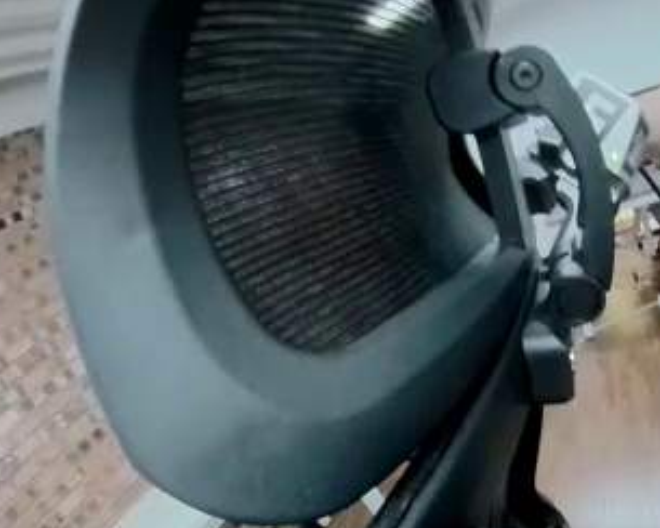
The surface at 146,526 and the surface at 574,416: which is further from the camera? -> surface at 574,416
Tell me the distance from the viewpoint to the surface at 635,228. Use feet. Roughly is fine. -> 7
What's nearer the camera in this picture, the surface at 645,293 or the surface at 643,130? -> surface at 643,130
